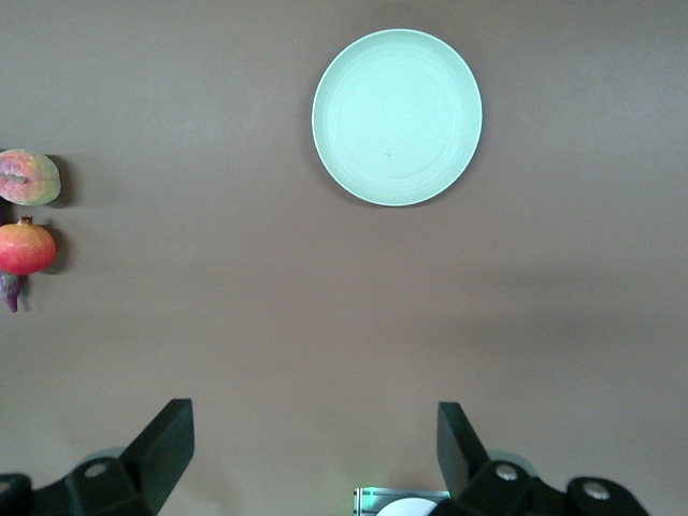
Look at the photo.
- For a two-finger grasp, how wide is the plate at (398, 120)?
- Around 9.0 in, I'd say.
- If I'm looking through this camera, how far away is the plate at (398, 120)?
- Close to 22.5 in.
